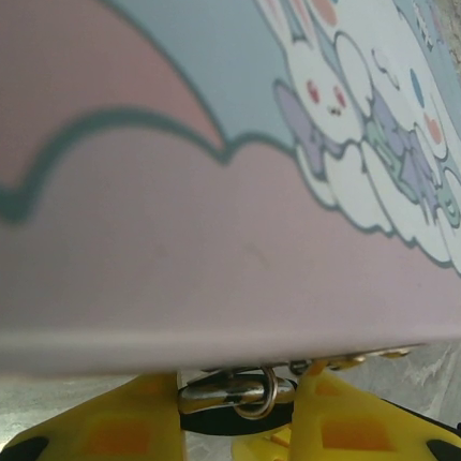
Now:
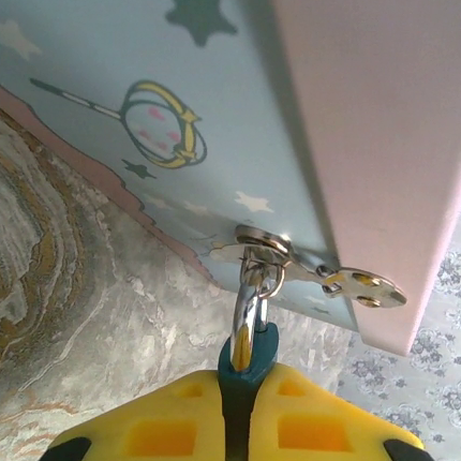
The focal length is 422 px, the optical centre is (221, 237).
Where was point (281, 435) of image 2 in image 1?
on the gripper
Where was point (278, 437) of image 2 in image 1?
on the gripper
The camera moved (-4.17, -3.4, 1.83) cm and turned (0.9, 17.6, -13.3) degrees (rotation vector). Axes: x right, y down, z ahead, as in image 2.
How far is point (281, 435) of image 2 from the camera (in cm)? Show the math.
In image 1: it moves with the camera, so can't triangulate
Depth ~ 7.0 cm
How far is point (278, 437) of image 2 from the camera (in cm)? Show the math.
In image 1: it moves with the camera, so can't triangulate
Depth ~ 6.7 cm
